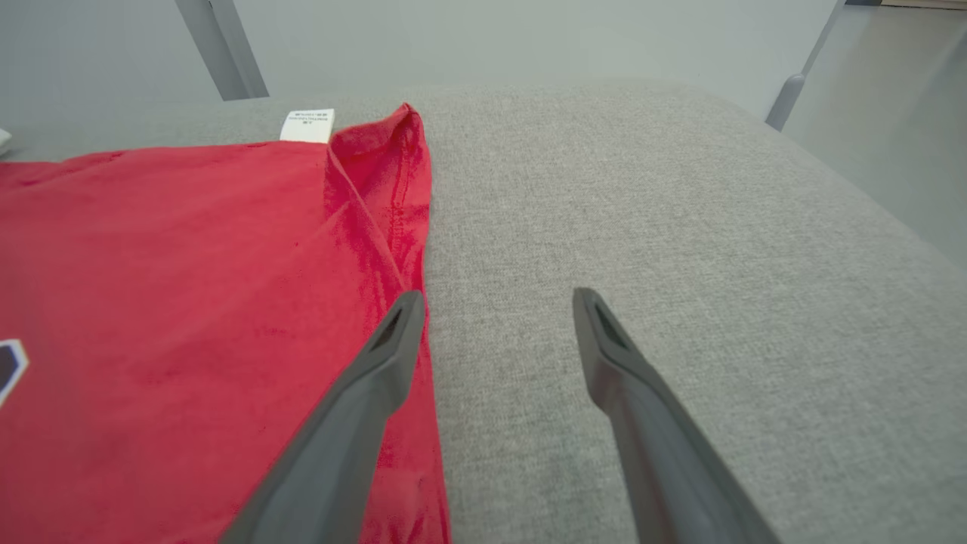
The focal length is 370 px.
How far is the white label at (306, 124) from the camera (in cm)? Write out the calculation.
Physical size: about 3.0 cm
Edge pixels: (283, 123), (332, 126)
Size in the image = sqrt((332 - 283)^2 + (126 - 123)^2) = 49 px
Distance = focal length * physical size / size in the image = 370 * 3.0 / 49 = 22.7 cm
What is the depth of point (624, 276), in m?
0.154
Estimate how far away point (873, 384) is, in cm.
12.2
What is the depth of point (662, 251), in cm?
16.5
